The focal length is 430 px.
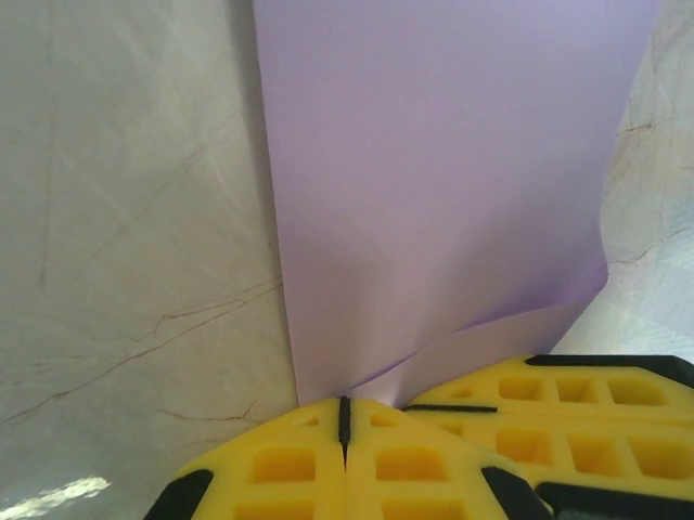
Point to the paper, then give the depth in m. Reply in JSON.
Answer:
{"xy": [435, 163], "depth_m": 0.080}

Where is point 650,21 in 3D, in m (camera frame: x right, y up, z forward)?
(0.073, 0.056, 0.099)

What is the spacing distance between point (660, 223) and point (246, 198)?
0.15m

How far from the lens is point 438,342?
0.336 ft

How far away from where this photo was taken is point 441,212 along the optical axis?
8.6cm

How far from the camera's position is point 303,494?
0.06 metres

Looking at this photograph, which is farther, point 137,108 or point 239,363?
point 239,363

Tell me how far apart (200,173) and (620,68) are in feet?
0.33

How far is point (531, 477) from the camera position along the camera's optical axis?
0.251 feet

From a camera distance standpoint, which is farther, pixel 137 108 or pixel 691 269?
pixel 691 269

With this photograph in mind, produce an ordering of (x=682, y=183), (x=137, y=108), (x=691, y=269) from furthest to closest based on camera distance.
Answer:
(x=691, y=269) → (x=682, y=183) → (x=137, y=108)

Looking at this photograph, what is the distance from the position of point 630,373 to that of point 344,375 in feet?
0.23

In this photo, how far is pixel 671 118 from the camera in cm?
12.4

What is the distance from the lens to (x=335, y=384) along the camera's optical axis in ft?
0.29

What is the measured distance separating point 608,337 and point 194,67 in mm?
177

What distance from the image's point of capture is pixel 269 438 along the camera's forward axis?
2.83 inches

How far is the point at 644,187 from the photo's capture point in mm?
132

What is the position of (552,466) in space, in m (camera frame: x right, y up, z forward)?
(0.040, -0.038, 0.079)
